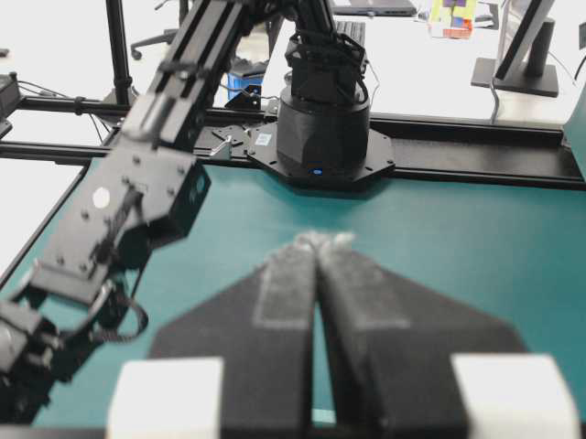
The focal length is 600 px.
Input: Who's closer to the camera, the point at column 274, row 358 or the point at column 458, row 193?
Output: point at column 274, row 358
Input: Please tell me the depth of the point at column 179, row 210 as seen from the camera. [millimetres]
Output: 321
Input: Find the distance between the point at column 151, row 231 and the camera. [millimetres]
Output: 319
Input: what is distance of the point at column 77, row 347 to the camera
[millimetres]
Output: 291
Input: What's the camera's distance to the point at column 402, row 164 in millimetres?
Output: 808
